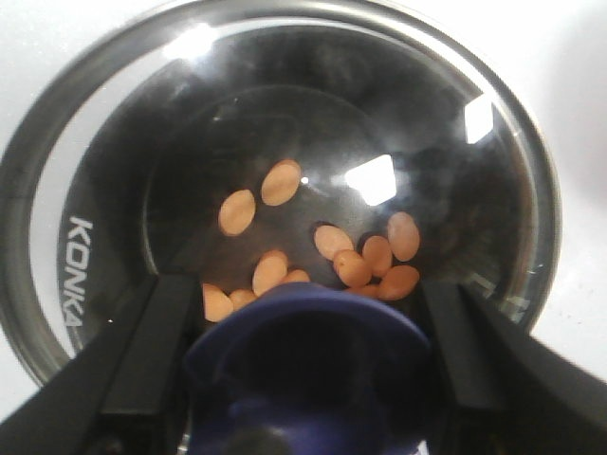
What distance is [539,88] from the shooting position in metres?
0.257

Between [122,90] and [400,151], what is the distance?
0.143 meters

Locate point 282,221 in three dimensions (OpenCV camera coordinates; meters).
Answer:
(-0.012, 0.007, 0.254)

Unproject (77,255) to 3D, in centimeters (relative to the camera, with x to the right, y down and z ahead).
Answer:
(-11.0, 2.3, 22.9)

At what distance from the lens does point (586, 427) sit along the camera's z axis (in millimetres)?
66

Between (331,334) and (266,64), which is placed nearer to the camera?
(331,334)

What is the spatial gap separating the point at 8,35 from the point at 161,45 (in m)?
0.068

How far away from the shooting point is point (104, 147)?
229 mm

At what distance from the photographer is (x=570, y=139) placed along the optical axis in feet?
0.867

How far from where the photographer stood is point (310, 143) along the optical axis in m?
0.249

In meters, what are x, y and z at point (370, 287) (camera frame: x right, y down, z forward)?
(0.037, 0.044, 0.257)

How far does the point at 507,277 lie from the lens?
24.4 cm

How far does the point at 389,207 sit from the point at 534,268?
0.263ft

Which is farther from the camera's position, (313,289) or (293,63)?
(293,63)

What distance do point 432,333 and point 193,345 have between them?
0.049 meters

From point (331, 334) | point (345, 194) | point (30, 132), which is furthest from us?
point (345, 194)

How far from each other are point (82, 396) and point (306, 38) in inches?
7.60

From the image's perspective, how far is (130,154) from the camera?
23.6 centimetres

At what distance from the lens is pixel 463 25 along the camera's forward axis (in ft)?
0.802

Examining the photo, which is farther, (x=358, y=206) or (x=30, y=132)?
(x=358, y=206)

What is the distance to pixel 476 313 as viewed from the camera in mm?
99

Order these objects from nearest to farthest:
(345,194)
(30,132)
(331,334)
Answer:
(331,334) < (30,132) < (345,194)

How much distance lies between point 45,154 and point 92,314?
0.080m
